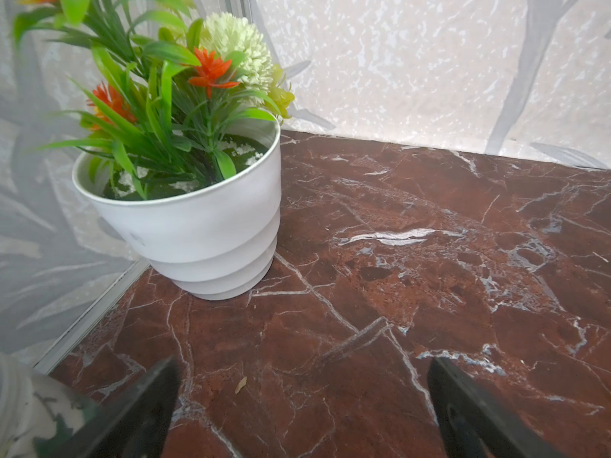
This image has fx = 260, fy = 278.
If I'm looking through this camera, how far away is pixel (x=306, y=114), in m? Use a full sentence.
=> Pixel (x=306, y=114) lies at roughly 0.455 metres from the camera.
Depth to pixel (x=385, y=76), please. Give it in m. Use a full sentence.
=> The range from the camera to pixel (x=385, y=76) is 0.377 metres.
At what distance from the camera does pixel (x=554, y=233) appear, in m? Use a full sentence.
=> From the viewpoint of this photo, pixel (x=554, y=233) is 0.255 metres away.
